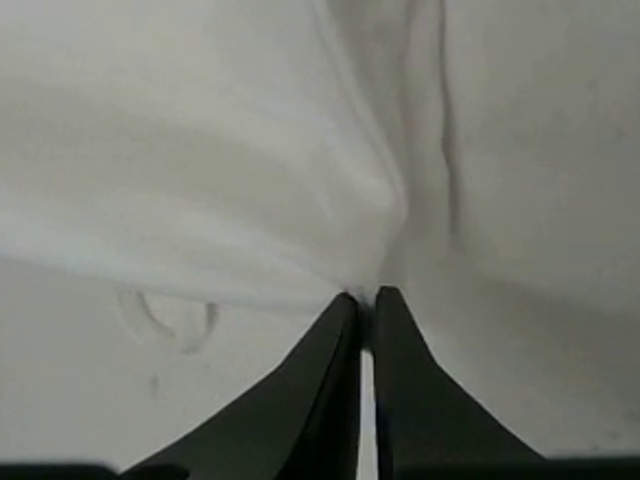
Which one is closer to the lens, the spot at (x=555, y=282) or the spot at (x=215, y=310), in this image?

spot at (x=555, y=282)

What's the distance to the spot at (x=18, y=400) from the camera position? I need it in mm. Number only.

345

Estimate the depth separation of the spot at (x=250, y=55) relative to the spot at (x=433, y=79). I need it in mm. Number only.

31

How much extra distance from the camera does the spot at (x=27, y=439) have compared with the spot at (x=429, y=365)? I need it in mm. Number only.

241

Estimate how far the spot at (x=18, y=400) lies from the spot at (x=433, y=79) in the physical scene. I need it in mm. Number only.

246

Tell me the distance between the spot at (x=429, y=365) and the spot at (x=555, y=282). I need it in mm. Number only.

57

